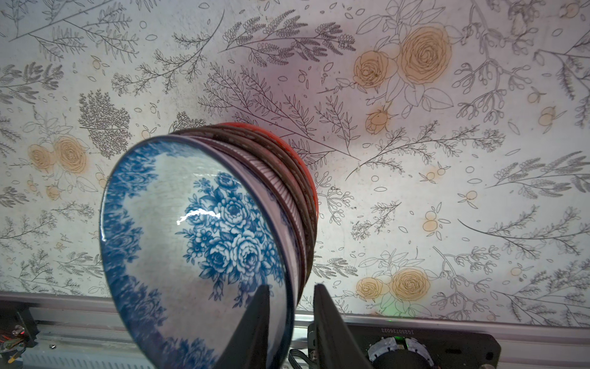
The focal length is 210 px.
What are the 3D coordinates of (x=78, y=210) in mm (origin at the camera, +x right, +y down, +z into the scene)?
(-254, 34, 247)

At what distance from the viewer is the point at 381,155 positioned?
0.615ft

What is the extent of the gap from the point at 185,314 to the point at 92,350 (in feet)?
1.07

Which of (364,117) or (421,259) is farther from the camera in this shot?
(421,259)

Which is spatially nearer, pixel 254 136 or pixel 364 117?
pixel 254 136

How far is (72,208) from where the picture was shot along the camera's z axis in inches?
9.74

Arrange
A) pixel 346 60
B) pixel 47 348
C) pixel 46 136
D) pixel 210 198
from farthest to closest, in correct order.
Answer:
pixel 47 348
pixel 46 136
pixel 346 60
pixel 210 198

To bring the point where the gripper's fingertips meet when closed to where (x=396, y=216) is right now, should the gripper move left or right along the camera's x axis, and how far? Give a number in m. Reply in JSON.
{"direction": "right", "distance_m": 0.103}

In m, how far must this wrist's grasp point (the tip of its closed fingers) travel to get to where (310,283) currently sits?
0.15

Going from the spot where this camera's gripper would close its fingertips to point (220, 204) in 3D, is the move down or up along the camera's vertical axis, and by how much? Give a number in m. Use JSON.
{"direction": "up", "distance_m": 0.036}

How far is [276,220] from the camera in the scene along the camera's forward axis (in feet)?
0.26

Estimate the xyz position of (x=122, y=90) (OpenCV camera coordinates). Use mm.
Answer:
(-165, -82, 201)

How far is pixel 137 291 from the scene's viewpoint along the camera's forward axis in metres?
0.12

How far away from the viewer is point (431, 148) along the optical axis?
18.1 centimetres

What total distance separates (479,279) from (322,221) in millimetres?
165

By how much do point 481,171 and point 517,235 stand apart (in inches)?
2.80

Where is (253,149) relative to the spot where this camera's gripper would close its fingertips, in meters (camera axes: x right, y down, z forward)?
(-0.017, -0.064, 0.005)

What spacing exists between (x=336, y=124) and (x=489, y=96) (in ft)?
0.40

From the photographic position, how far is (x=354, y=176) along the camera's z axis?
0.20m

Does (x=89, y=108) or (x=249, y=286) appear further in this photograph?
(x=89, y=108)

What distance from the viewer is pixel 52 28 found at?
0.19m

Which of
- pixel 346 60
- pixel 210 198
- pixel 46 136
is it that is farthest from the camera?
pixel 46 136

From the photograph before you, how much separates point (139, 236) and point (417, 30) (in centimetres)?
23.8

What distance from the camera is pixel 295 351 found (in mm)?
254

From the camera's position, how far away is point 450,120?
17.3 centimetres

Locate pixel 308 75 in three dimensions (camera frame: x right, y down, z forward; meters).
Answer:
(0.014, -0.084, 0.178)

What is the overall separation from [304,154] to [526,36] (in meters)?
0.18
